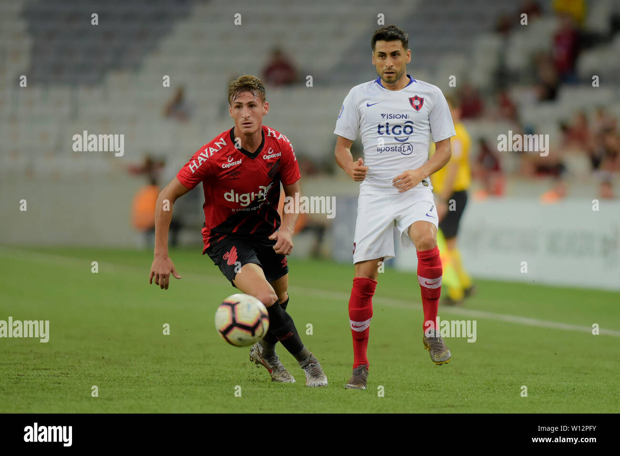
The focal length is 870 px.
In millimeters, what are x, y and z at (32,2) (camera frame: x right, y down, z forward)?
(-7500, -6097, 23562)

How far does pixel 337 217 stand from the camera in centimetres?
1706

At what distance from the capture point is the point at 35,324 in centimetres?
860

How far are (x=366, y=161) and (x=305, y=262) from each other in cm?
1089

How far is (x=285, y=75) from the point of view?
21.8 meters

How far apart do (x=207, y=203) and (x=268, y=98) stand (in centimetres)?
1521

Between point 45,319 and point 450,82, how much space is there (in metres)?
13.1

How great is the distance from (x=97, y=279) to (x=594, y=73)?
1211cm

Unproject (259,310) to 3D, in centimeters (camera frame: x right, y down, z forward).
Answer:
(-32, 52, 547)

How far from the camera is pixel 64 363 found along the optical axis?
6555 mm

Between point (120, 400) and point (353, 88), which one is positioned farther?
point (353, 88)

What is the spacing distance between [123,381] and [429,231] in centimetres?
227

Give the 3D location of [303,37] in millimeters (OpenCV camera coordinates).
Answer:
(-181, -4983, 22828)

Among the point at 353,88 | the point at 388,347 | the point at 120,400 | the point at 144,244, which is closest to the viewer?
the point at 120,400

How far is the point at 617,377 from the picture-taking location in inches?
245

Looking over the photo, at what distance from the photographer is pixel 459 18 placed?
22.5 m

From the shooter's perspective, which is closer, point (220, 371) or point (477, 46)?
point (220, 371)

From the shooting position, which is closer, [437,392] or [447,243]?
[437,392]

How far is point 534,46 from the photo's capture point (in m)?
20.3

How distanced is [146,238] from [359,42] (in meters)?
7.66

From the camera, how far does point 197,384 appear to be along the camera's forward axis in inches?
226

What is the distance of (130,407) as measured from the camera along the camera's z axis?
491cm

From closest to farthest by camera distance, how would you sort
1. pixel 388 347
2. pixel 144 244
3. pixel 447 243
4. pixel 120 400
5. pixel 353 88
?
pixel 120 400 → pixel 353 88 → pixel 388 347 → pixel 447 243 → pixel 144 244
